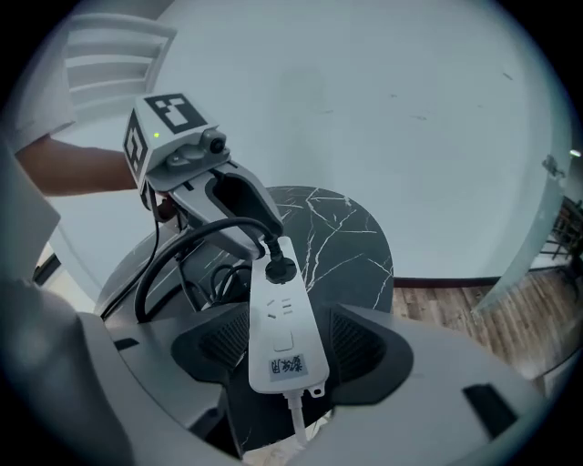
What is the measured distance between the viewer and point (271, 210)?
15.7cm

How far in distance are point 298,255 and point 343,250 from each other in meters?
0.072

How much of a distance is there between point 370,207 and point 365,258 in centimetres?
53.0

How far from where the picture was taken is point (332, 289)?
0.154 m

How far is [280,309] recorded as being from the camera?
0.114 metres

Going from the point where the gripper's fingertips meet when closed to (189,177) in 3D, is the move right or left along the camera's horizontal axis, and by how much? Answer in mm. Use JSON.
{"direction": "left", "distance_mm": 89}

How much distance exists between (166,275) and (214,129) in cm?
27.0

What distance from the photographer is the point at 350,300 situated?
13.8 cm

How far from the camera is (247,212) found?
0.525 ft

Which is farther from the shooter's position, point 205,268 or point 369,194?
point 369,194

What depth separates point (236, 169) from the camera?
6.04 inches

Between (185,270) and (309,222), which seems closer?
(185,270)

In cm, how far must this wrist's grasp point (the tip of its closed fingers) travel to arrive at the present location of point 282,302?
1.6

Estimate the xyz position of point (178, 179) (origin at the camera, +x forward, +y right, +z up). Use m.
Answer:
(0.098, -0.101, 0.050)

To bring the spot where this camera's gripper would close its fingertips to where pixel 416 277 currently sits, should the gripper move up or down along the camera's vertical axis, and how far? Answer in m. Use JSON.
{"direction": "down", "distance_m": 0.247}

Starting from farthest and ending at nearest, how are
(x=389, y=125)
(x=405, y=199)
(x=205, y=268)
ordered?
(x=405, y=199), (x=389, y=125), (x=205, y=268)

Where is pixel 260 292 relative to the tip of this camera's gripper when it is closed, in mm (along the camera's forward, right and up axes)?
(26, -25, -6)

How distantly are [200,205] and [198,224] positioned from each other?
17mm

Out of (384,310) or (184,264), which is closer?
(384,310)

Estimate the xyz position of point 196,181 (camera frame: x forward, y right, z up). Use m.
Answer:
(0.113, -0.092, 0.052)

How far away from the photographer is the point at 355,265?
17.9 cm

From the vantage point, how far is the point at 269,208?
0.512 ft

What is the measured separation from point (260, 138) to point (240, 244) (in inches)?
25.65

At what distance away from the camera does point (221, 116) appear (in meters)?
0.528

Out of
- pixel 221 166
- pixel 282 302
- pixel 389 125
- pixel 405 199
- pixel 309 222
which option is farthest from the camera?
pixel 405 199

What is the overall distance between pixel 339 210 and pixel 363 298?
0.766ft

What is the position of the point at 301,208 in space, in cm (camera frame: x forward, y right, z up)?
(36.6, 2.7, 7.1)
